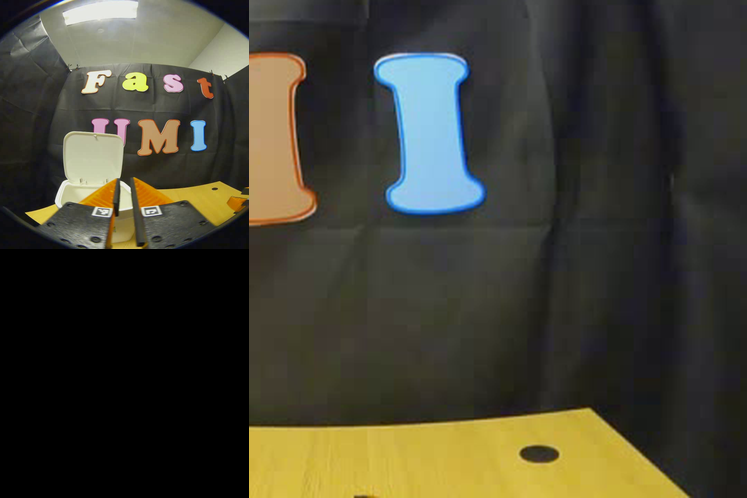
Query: How far is the spot at column 301, row 95 from where the picture was taken? A rough figure will do.
Result: Roughly 82 cm.
Query: Can you see whether the spot at column 393, row 478 or the spot at column 504, row 452 is farther from the camera?
Result: The spot at column 504, row 452.
Query: Which lies at the greater depth: the spot at column 637, row 72 or the spot at column 484, row 337?
Result: The spot at column 637, row 72.
Query: Find the distance between the spot at column 347, row 392 and the camera. A rough figure will do.
Result: Roughly 84 cm.
